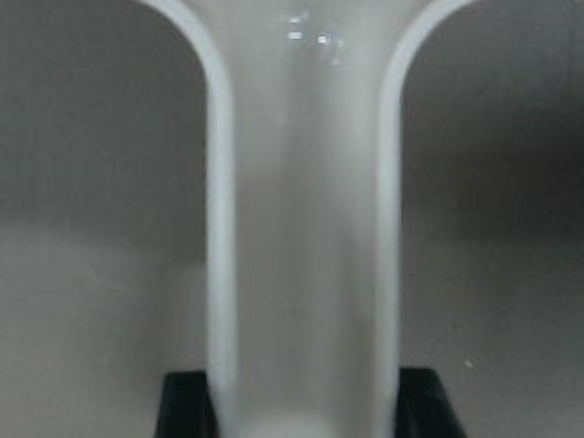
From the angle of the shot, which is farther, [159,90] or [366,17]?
[159,90]

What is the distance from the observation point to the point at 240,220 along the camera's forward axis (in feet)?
0.506

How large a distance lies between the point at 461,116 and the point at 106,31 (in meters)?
0.082

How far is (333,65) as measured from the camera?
0.511ft

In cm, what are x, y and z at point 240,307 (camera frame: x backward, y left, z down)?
(-15.4, 0.8, 1.4)

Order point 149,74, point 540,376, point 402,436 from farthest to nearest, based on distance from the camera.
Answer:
point 540,376 > point 149,74 > point 402,436

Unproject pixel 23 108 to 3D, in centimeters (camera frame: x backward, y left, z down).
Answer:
(-21.4, 6.2, -2.5)

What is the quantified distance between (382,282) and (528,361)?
0.096 meters

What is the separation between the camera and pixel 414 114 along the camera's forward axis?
21.7 cm

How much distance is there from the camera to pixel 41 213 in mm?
221

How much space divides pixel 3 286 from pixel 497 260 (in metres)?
0.118

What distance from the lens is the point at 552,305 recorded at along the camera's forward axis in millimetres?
231

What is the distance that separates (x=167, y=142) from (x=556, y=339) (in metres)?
0.104

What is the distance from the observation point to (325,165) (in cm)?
15.7

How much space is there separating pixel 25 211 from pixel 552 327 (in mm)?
128

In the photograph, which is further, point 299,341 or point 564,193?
point 564,193

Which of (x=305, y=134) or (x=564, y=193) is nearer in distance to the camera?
(x=305, y=134)

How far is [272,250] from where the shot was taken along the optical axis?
6.14 inches

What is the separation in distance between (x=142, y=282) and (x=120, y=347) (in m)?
0.018

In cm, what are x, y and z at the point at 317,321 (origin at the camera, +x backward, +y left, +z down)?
(-15.7, -0.4, 1.7)

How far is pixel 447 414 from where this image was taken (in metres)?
0.139

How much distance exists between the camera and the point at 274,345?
15.6 centimetres

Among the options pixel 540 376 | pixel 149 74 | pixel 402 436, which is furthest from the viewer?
pixel 540 376
